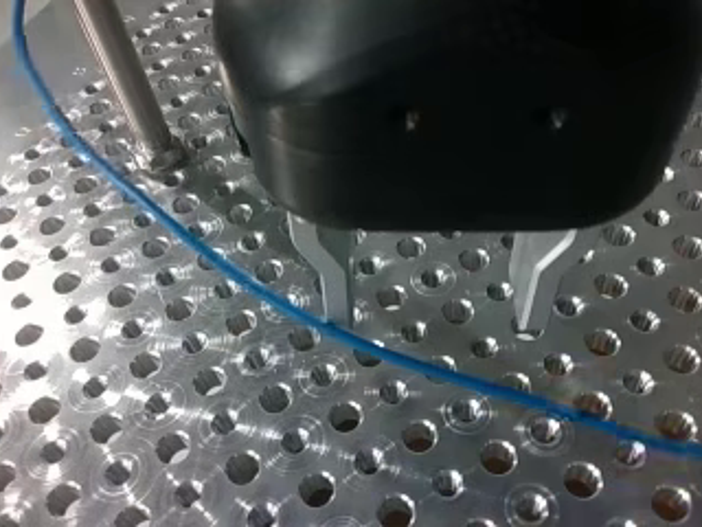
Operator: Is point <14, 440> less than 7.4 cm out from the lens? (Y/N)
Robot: N.
